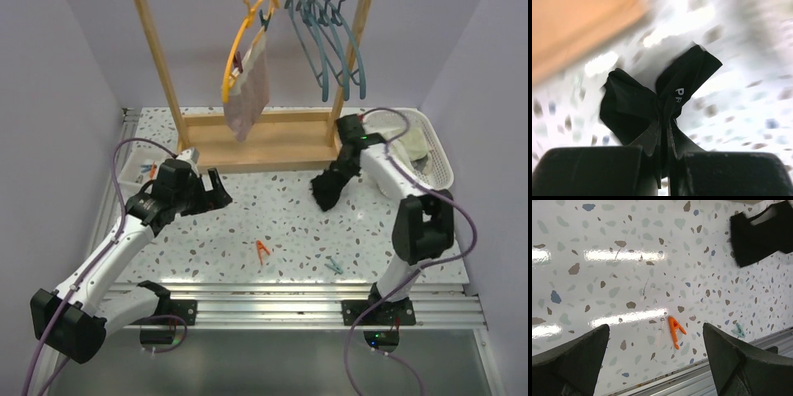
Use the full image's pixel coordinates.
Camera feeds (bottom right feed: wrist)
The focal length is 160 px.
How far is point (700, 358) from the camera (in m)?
0.410
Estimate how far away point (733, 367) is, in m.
0.086
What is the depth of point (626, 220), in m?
0.284
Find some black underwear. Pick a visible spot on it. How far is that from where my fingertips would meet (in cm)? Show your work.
Where the fingertips would meet: at (656, 325), depth ≈ 14.8 cm
Black underwear: at (760, 234), depth ≈ 38.6 cm
Forward = object depth − fingertip depth = 38.6 − 14.8 = 23.8 cm
Right of the fingertips ≈ 24.3 cm
Down from the fingertips ≈ -18.2 cm
Total distance = √(forward² + right² + down²) = √(23.8² + 24.3² + (-18.2)²) = 38.6 cm
